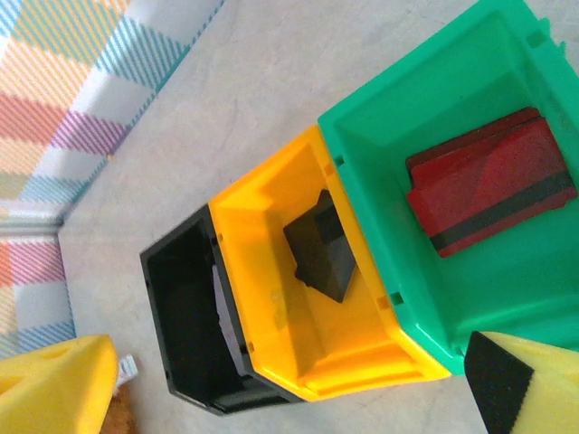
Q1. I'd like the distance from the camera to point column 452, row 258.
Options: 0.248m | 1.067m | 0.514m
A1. 0.248m

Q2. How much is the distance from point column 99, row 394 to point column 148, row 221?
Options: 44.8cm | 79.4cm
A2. 44.8cm

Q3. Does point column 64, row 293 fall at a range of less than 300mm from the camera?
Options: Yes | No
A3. No

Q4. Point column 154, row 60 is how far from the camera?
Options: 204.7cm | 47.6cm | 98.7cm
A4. 47.6cm

